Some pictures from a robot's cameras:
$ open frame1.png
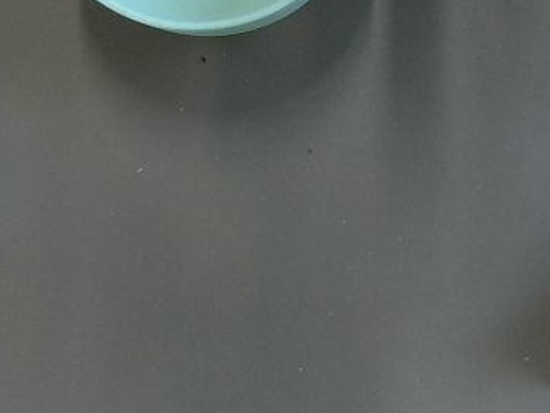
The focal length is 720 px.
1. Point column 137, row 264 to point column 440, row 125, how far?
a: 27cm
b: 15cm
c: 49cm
b
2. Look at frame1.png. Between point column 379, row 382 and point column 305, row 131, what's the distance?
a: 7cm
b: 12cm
b
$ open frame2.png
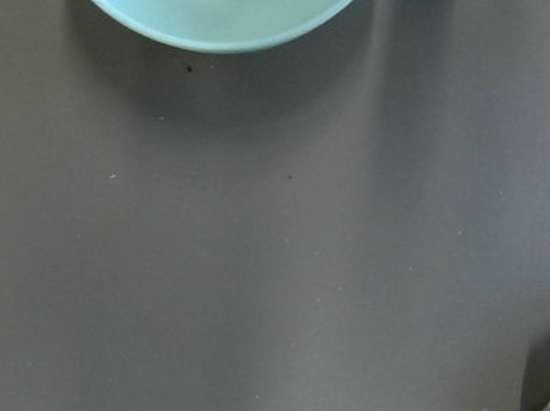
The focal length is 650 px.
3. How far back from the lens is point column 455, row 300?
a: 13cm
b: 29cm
b
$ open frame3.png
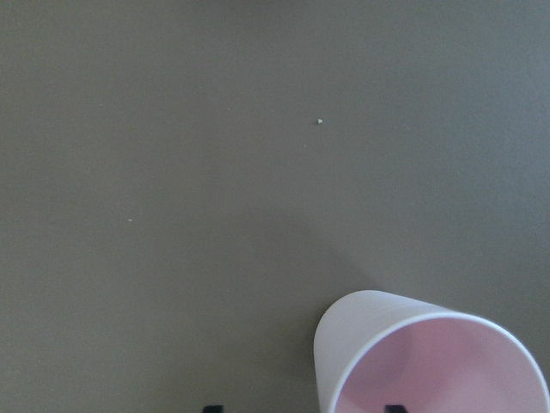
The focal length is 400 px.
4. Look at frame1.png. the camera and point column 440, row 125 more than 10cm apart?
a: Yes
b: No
a
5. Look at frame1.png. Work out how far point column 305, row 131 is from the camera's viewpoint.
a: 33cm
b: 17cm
a
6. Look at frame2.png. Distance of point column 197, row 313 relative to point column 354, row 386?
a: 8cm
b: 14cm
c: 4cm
a
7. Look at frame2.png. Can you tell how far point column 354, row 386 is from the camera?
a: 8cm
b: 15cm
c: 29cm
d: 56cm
c
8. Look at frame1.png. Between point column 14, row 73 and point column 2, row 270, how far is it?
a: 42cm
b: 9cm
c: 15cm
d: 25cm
b
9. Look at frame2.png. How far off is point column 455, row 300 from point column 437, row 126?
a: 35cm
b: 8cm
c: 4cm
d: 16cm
b
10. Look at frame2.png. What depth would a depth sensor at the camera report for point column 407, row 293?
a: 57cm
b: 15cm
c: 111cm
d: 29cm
d
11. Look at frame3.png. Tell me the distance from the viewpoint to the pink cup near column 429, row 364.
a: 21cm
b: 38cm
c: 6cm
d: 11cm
a
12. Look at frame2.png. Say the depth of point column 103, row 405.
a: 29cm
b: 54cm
a
